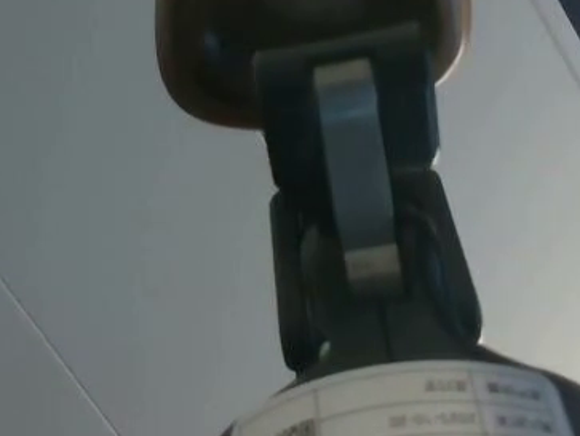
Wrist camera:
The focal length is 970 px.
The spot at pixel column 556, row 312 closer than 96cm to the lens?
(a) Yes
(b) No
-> (b) No
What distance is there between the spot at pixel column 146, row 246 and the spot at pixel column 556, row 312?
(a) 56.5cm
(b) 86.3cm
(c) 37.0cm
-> (a) 56.5cm
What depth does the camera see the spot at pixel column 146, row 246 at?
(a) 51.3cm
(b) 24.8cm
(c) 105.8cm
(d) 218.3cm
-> (c) 105.8cm
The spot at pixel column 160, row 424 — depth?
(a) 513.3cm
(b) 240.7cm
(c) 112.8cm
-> (c) 112.8cm
